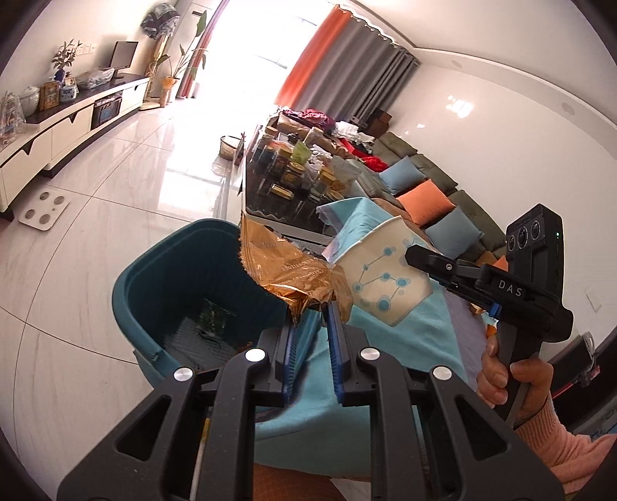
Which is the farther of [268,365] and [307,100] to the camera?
[307,100]

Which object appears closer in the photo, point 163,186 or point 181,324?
point 181,324

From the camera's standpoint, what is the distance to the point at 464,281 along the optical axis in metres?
0.175

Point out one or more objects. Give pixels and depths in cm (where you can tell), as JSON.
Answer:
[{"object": "black coffee table", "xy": [270, 200], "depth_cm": 95.4}, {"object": "crumpled gold foil wrapper", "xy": [285, 266], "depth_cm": 13.9}, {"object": "teal bin", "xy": [162, 285], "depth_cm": 26.0}, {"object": "pink sleeve", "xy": [551, 438]}, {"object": "white scale", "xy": [44, 210]}, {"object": "cup", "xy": [382, 281], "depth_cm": 20.5}]

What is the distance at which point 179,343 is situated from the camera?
298mm

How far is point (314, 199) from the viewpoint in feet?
3.572

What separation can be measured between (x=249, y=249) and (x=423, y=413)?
0.122 m

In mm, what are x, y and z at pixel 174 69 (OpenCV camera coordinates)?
(-1686, -2193, 1898)

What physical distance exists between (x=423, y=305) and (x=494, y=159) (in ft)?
7.622

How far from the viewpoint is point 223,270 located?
32.5 cm

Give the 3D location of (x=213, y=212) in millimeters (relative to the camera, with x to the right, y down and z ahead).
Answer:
(-589, -214, 1322)

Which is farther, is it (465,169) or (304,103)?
(304,103)

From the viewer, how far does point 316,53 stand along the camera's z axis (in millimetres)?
2526

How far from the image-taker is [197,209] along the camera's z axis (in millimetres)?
1264

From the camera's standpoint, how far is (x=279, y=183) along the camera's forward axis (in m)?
1.070

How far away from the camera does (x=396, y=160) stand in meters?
2.482

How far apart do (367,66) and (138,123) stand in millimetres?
3157

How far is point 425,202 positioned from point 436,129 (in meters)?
1.359
